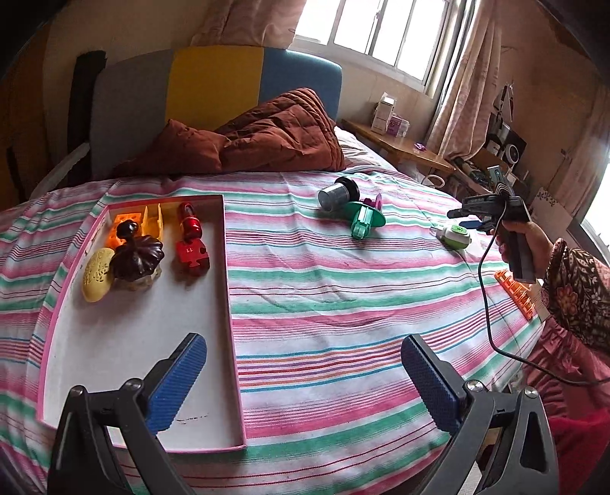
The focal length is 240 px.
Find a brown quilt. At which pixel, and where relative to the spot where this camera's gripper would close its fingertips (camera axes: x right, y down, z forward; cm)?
(267,137), offset (-7.3, -30.4, 30.3)

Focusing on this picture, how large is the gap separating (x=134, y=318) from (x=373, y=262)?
1.013 feet

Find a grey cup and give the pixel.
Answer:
[337, 194]

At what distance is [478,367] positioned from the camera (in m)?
0.222

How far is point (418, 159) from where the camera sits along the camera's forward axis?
93.9cm

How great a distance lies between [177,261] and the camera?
0.244 meters

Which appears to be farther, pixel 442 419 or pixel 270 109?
pixel 270 109

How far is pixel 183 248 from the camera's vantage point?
0.787 feet

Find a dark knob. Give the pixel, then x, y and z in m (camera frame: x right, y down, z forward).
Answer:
(135, 253), at (-0.166, -0.013, 0.190)

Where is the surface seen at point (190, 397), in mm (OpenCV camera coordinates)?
(-89, 104, 150)

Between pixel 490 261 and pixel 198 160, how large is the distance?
2.241 ft

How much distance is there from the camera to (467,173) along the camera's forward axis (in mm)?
1344

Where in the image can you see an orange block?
(116, 238)

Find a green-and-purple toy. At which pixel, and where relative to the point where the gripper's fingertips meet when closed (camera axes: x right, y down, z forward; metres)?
(364, 217), offset (0.097, -0.111, 0.222)

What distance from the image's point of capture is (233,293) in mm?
236

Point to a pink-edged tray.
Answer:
(227, 274)

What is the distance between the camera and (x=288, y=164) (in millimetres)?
469

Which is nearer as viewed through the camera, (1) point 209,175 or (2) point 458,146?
(1) point 209,175

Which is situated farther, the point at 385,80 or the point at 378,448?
the point at 385,80

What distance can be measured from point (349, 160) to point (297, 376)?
609mm

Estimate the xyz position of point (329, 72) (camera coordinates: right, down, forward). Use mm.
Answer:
(120, -877, 781)

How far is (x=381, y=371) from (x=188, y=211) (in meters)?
0.295

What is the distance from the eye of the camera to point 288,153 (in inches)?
17.80
